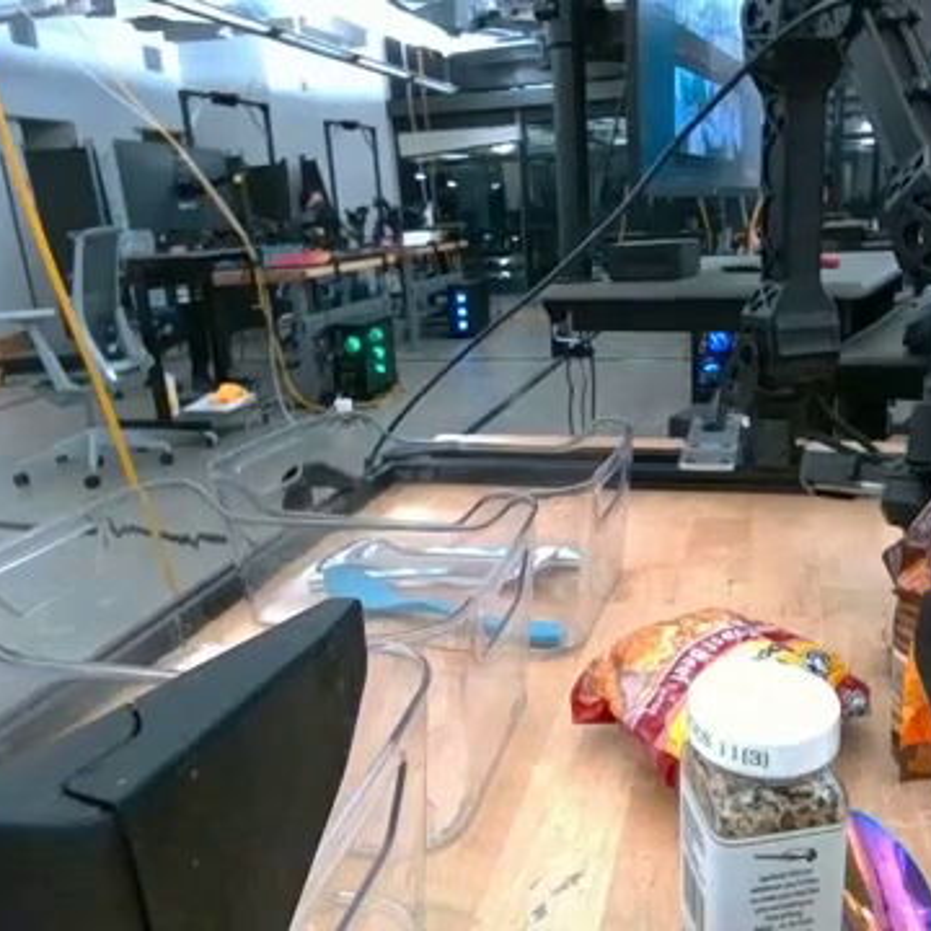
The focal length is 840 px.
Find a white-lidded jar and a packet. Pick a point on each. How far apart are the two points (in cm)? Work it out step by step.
White-lidded jar: pixel (766, 802), depth ≈ 24.0 cm
Packet: pixel (634, 681), depth ≈ 40.7 cm
Difference across the image ≈ 2.3 cm
Depth difference = 40.7 − 24.0 = 16.7 cm
Total distance = √(difference across the image² + depth difference²) = √(2.3² + 16.7²) = 16.9 cm
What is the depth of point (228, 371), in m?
4.315
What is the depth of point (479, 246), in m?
5.007
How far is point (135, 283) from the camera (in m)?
3.690
